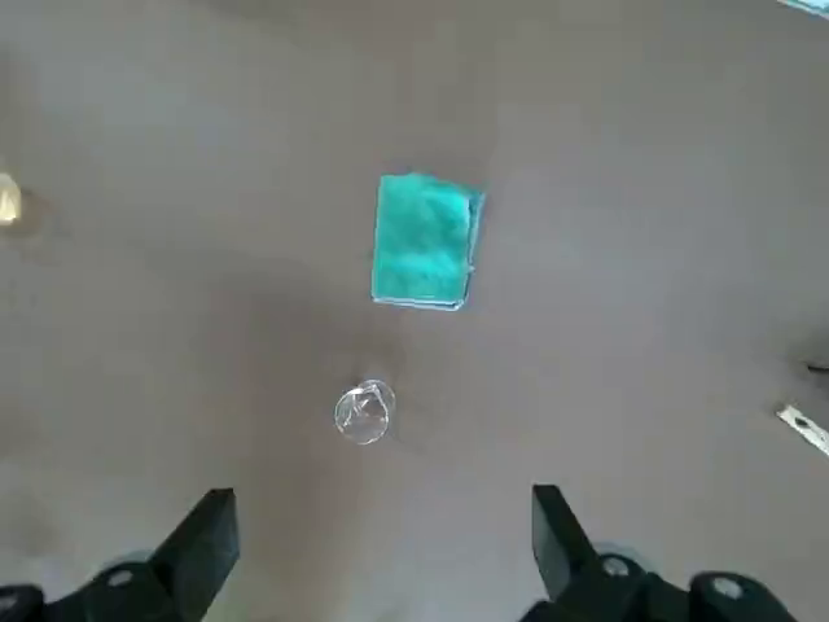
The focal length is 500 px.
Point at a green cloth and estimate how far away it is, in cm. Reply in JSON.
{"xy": [428, 214], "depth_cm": 56.5}
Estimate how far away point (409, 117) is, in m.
0.576
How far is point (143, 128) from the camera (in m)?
0.613
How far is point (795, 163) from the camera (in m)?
0.535
